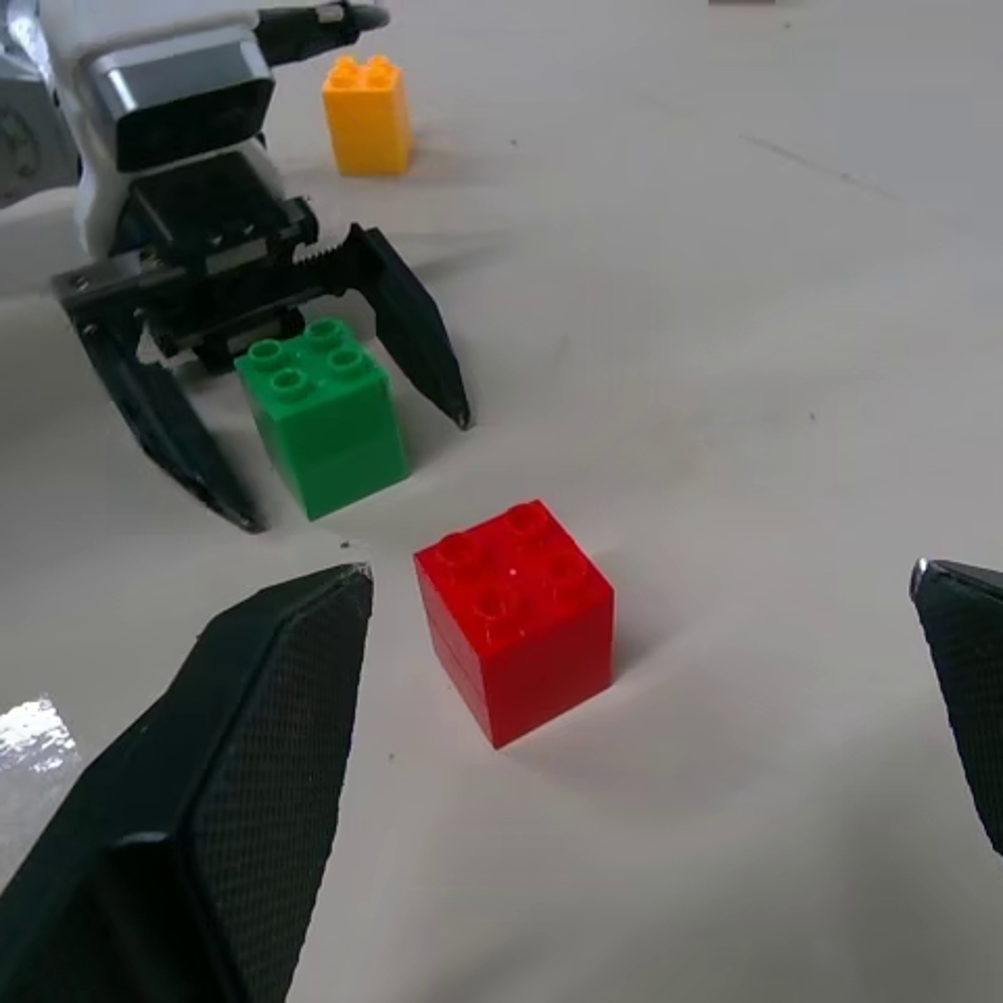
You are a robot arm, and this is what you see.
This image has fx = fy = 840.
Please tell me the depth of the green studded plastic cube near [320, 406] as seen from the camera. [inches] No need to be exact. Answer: around 8 in
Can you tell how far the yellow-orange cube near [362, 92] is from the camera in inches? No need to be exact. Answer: around 14 in
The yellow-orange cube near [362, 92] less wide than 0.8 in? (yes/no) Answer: no
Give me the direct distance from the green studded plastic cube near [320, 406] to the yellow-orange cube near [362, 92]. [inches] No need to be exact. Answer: around 8 in
